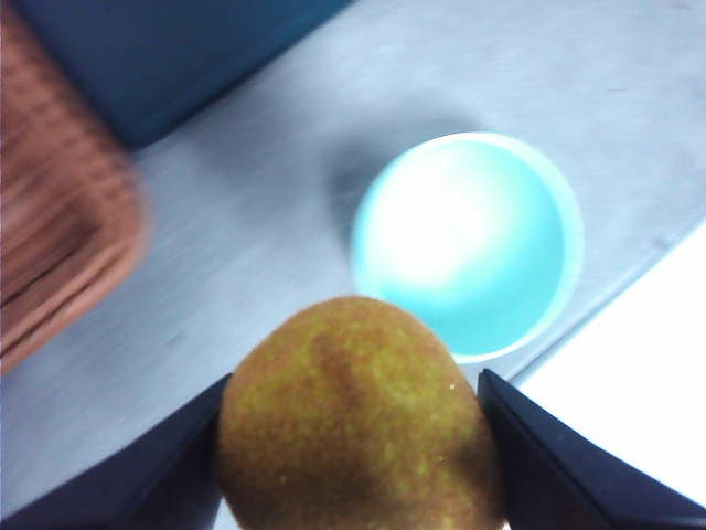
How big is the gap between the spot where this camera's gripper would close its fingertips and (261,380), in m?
0.036

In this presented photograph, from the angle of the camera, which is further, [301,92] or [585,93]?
[585,93]

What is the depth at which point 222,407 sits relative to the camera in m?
0.102

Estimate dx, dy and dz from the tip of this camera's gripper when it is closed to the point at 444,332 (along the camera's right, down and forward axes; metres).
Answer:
(0.048, 0.010, 0.170)

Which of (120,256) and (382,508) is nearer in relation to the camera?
(382,508)

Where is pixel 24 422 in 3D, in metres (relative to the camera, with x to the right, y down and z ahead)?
(-0.193, 0.090, 0.287)

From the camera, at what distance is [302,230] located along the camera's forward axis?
1.012 ft

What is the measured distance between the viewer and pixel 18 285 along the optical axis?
0.278 metres

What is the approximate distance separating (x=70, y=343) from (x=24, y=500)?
0.310ft

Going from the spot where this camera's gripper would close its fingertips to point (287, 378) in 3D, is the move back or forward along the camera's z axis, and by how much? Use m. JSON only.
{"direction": "back", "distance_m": 0.032}

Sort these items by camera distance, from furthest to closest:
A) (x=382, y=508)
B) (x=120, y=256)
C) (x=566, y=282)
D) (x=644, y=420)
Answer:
(x=644, y=420)
(x=566, y=282)
(x=120, y=256)
(x=382, y=508)

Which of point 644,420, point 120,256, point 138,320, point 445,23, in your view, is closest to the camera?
point 120,256

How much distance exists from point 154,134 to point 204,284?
0.300 ft

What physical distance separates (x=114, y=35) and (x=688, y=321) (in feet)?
1.336

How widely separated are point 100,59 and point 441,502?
0.303 m

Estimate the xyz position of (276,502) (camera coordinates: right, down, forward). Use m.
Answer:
(-0.014, 0.040, 0.084)

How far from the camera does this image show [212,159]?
0.984 feet

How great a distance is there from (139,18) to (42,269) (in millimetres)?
153

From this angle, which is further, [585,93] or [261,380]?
[585,93]

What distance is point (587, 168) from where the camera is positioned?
1.098 ft

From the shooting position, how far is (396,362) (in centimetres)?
9.1

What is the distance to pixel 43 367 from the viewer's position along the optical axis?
0.288 meters

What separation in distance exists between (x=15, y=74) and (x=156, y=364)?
165 mm

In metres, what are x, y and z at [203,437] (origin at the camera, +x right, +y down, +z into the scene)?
(-0.030, 0.033, 0.097)

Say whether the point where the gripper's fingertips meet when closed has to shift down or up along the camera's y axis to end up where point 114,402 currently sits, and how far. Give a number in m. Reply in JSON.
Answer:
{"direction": "down", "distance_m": 0.050}

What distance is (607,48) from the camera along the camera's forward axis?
33.5 cm

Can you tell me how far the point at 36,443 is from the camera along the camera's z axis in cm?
28.9
